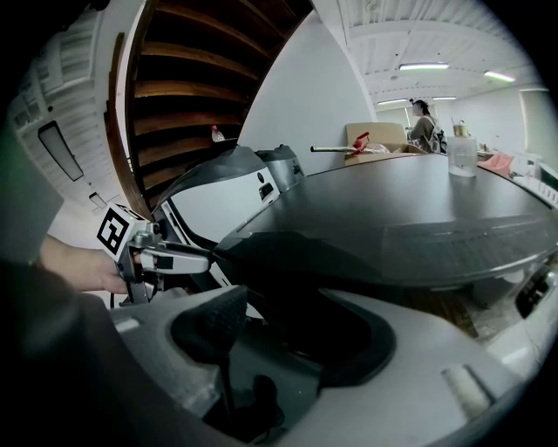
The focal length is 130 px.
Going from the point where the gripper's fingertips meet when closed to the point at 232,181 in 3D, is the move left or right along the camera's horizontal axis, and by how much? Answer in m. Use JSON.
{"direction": "left", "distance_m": 0.162}

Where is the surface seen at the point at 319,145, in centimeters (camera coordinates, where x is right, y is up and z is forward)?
(43.5, 84.3, 128.4)

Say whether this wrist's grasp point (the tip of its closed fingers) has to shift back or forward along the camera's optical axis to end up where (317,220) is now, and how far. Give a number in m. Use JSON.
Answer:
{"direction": "forward", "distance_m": 0.047}

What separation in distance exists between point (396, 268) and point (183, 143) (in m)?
1.668

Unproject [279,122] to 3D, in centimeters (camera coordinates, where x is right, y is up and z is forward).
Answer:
(-0.1, 113.5, 128.5)

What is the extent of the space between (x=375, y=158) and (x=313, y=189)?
0.559 m

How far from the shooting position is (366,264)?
0.316 feet

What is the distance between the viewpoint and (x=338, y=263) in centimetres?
10.3

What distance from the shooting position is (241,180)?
1.560ft

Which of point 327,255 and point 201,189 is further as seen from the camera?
point 201,189

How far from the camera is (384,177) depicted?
198mm

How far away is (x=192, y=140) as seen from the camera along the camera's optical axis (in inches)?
43.99

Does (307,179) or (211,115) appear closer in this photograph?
(307,179)

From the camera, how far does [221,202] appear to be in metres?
0.439

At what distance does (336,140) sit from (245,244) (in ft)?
4.932

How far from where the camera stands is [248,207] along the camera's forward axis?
0.499m

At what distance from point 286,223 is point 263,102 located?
1.723 meters

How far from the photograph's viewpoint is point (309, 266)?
0.358 ft

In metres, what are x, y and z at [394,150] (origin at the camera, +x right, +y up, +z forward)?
(1.006, 0.632, 0.847)

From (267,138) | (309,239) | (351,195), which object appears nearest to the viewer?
(309,239)

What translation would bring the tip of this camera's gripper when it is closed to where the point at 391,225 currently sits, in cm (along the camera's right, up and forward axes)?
(11.9, 5.0, 0.2)

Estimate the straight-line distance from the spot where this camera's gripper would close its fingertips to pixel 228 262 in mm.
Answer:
78

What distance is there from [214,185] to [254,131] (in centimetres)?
143.7

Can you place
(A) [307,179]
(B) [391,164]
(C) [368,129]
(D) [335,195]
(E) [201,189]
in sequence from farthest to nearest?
1. (C) [368,129]
2. (A) [307,179]
3. (E) [201,189]
4. (B) [391,164]
5. (D) [335,195]

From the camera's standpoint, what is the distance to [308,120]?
1179 millimetres

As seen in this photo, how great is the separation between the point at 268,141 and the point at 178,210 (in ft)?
4.587

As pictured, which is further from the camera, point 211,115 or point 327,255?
point 211,115
